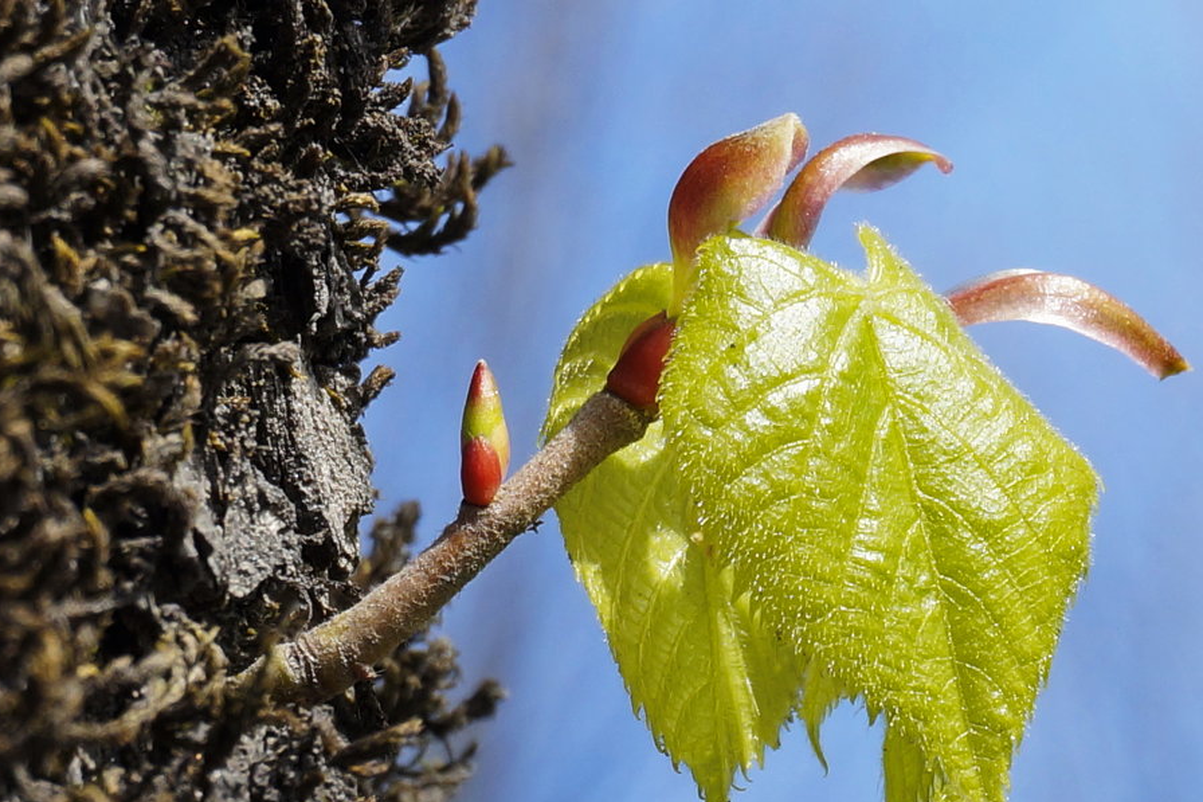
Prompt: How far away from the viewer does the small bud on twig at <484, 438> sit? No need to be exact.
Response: The camera is 4 in from the small bud on twig at <484, 438>.

